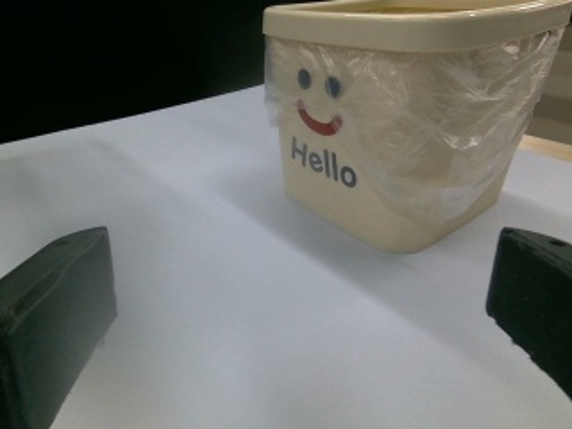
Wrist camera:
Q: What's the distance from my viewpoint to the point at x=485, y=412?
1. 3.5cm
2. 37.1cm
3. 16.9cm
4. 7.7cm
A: 3
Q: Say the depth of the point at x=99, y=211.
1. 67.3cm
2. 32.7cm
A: 2
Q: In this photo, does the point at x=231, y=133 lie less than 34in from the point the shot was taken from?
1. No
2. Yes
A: 2
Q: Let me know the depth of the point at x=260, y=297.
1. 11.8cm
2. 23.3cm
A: 2
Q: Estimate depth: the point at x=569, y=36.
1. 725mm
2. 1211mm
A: 2
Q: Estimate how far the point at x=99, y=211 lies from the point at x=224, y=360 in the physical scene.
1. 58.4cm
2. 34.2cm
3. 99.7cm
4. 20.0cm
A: 4
